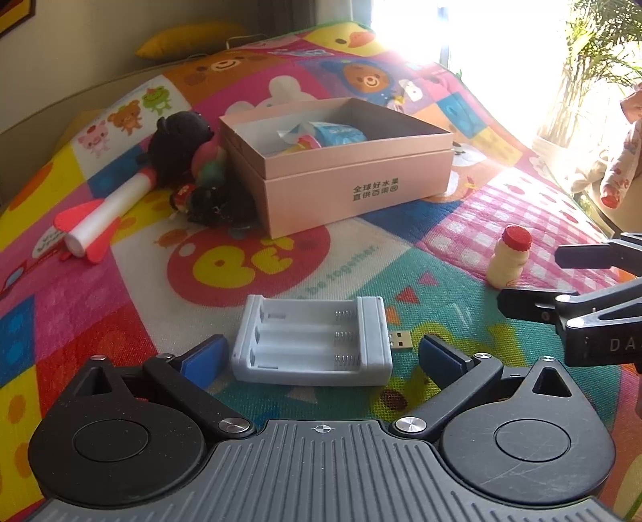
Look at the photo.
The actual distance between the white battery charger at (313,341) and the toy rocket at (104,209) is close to 25.6 centimeters.
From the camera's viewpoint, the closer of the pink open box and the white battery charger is the white battery charger.
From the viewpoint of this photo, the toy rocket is 24.3 centimeters away.
